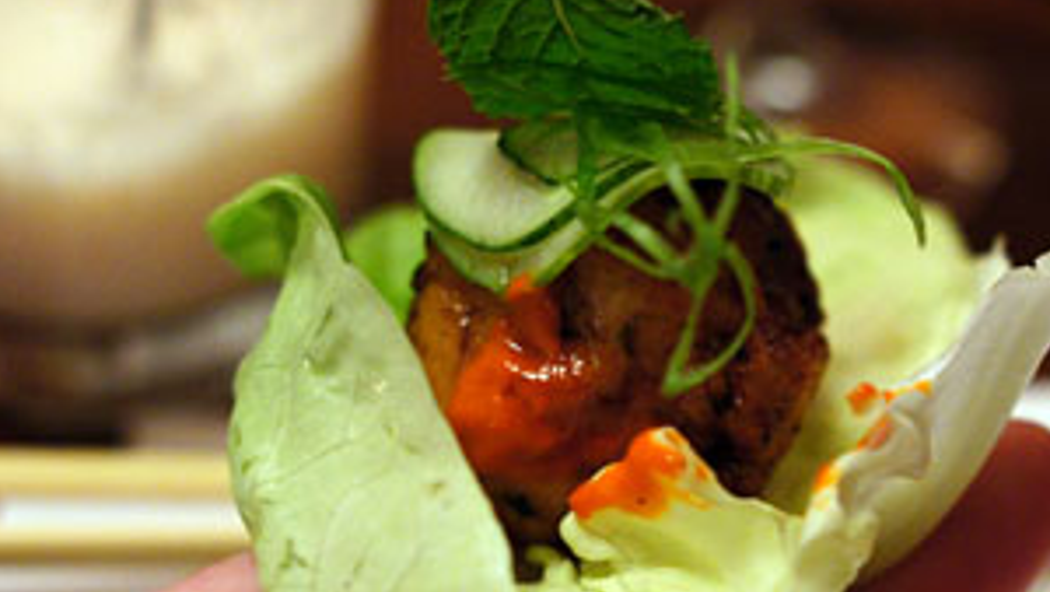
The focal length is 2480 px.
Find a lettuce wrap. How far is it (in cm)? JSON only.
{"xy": [638, 569], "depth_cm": 27.1}
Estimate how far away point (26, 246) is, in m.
0.391
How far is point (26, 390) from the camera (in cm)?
41.5
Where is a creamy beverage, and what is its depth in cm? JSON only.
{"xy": [82, 131], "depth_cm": 37.7}
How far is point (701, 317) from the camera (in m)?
0.278
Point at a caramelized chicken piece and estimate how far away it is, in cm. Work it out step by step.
Pixel: (614, 366)
Opposite edges: (439, 397), (820, 334)
Size in the image = sqrt((820 - 439)^2 + (397 - 334)^2) = 386 px
Physical size ≈ 4.3 cm
Depth = focal length * physical size / size in the image = 2480 * 4.3 / 386 = 27.6 cm
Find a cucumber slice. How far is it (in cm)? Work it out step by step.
Pixel: (484, 194)
Opposite edges: (414, 155), (554, 229)
Size in the image = sqrt((554 - 414)^2 + (229 - 155)^2) = 158 px
Physical size ≈ 1.8 cm
Depth = focal length * physical size / size in the image = 2480 * 1.8 / 158 = 28.3 cm
